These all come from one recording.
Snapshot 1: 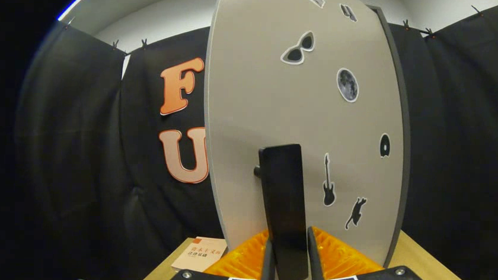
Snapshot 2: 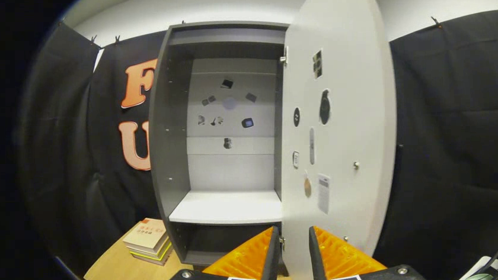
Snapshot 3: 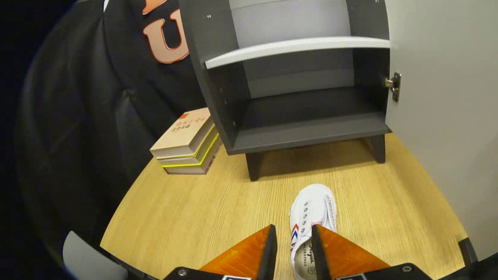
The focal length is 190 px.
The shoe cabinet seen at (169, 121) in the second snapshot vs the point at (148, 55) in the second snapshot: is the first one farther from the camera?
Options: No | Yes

No

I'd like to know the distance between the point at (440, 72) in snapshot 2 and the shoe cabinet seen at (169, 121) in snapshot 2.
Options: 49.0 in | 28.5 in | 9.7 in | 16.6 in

49.0 in

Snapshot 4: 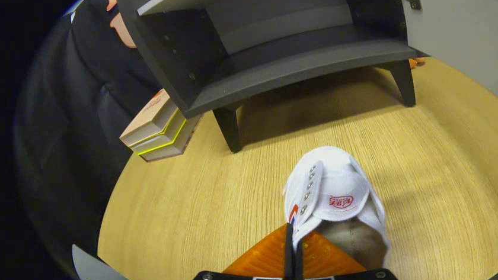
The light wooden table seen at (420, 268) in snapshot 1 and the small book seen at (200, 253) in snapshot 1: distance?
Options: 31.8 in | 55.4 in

31.8 in

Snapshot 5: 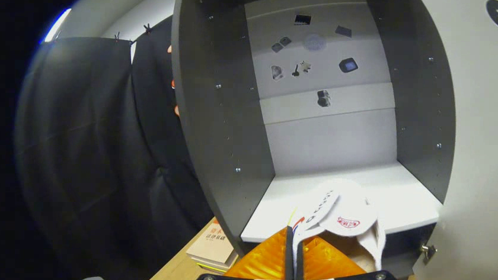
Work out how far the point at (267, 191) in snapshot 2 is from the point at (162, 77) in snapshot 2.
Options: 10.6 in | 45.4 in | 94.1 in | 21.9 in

21.9 in

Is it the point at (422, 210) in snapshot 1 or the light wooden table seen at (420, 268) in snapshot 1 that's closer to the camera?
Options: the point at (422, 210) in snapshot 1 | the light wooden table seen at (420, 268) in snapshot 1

the light wooden table seen at (420, 268) in snapshot 1

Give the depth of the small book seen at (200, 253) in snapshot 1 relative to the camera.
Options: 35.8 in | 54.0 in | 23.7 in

23.7 in

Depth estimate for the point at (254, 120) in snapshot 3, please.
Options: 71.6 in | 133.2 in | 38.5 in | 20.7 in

20.7 in

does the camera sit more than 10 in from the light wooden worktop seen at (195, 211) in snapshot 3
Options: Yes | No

Yes

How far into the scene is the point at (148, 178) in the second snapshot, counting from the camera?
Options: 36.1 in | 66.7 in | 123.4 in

36.1 in

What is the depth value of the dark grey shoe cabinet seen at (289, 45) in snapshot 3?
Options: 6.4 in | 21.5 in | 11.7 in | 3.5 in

11.7 in

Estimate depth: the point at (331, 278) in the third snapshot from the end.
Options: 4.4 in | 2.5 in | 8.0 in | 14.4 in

2.5 in

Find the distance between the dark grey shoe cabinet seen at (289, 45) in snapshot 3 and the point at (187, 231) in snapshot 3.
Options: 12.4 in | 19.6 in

19.6 in

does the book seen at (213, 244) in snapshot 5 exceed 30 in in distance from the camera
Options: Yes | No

No

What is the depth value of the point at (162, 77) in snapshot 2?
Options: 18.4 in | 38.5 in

18.4 in

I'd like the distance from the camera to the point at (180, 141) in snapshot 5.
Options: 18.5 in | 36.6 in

36.6 in

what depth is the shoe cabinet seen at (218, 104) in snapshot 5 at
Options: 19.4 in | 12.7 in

12.7 in

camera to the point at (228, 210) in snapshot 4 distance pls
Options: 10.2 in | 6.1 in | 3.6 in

10.2 in

